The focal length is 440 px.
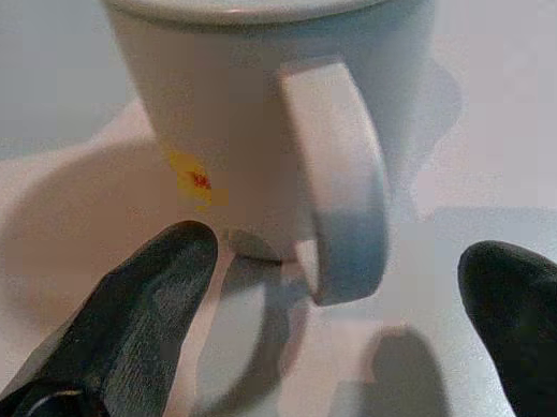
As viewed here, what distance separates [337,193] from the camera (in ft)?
0.217

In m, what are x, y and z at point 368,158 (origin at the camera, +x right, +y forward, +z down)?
(0.014, 0.067, -0.008)

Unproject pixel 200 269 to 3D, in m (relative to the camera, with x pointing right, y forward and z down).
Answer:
(-0.018, 0.099, 0.014)

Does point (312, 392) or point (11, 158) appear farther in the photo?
point (11, 158)

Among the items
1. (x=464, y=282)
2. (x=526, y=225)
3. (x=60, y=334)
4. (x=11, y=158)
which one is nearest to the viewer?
(x=60, y=334)

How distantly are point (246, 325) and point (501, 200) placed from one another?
0.304 ft

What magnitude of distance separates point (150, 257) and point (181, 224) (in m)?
0.019

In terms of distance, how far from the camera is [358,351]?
0.371 ft

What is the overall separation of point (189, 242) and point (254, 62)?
0.133ft

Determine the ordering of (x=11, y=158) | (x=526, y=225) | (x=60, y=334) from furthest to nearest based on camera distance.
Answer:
(x=11, y=158), (x=526, y=225), (x=60, y=334)

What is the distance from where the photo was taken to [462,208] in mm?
141

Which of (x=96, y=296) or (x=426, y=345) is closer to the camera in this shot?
(x=96, y=296)

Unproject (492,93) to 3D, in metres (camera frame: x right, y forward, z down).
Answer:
(0.089, 0.178, -0.048)

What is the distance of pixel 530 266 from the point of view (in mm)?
79

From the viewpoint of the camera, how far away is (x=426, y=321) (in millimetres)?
116

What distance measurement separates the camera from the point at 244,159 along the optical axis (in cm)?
9.2

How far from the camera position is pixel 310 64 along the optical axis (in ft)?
0.248

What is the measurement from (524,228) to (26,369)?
0.135 meters

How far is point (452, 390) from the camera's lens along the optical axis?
0.105m

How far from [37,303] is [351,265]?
0.105 m

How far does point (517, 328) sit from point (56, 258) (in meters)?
0.133

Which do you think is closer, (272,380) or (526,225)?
(272,380)

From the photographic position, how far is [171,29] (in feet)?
0.243
